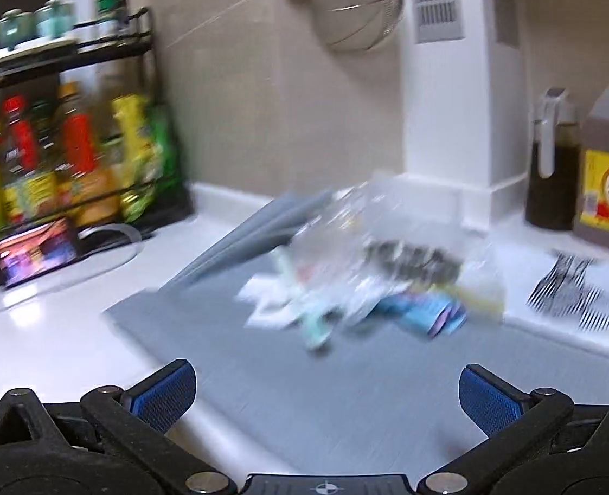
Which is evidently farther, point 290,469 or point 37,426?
point 290,469

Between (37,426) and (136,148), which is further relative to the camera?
(136,148)

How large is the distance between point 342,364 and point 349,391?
32 mm

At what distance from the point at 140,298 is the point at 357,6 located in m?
0.422

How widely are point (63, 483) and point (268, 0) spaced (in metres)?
0.503

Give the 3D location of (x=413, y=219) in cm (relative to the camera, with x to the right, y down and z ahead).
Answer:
(10.2, -2.7, 37.4)

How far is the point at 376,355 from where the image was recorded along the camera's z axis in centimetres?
28.4

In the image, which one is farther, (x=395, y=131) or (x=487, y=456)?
(x=395, y=131)

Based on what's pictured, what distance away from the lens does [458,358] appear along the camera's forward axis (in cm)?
26.7

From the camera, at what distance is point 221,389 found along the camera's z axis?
247 millimetres

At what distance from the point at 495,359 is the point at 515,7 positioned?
1.731ft

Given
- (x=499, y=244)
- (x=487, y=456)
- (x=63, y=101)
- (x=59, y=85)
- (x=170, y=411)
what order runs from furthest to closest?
(x=59, y=85)
(x=63, y=101)
(x=499, y=244)
(x=170, y=411)
(x=487, y=456)

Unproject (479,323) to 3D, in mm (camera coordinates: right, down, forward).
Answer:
(141, 61, 303)

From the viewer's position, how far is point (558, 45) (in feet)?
1.545

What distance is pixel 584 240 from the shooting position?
44.8cm

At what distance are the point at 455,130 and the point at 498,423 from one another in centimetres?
50.9

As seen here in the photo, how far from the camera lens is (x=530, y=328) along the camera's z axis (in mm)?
284

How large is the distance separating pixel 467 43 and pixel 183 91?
0.466 meters

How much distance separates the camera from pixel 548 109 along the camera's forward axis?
1.448ft

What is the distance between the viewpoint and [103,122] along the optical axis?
721mm

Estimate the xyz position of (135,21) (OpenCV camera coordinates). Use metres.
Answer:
(-0.333, -0.441, 0.656)

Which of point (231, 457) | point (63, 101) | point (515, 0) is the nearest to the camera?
point (231, 457)

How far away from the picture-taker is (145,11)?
0.645 metres
